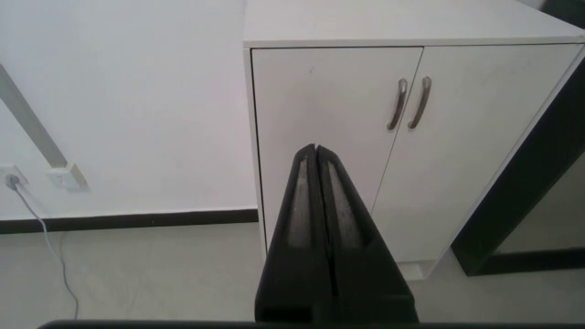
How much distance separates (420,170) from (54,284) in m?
1.11

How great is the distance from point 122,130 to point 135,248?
0.44 meters

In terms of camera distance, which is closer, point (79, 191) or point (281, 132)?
point (281, 132)

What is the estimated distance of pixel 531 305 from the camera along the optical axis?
37.43 inches

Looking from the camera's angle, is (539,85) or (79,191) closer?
(539,85)

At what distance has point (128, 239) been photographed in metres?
1.03

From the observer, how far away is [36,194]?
92.9 centimetres

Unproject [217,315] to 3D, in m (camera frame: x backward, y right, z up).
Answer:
(-0.881, -0.217, -0.432)

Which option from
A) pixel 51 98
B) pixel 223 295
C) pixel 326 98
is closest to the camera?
pixel 326 98

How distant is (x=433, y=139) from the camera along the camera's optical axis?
0.54 meters

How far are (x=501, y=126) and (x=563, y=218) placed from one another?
0.51m

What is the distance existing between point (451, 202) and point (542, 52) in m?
0.34

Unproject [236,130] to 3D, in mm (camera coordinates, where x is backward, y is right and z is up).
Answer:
(-822, -150, 104)

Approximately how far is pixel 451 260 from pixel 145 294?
1.01 meters

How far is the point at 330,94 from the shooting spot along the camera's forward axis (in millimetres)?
453

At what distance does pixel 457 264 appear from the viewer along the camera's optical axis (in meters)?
1.03

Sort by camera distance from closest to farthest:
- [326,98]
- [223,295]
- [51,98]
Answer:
[326,98]
[51,98]
[223,295]

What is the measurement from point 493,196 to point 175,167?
2.984 ft

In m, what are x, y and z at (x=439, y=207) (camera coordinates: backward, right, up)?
(-0.692, 0.341, -0.091)

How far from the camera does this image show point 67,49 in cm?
64.3

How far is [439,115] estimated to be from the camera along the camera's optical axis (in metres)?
0.51

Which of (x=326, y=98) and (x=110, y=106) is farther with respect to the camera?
(x=110, y=106)

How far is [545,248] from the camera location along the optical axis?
0.95 m
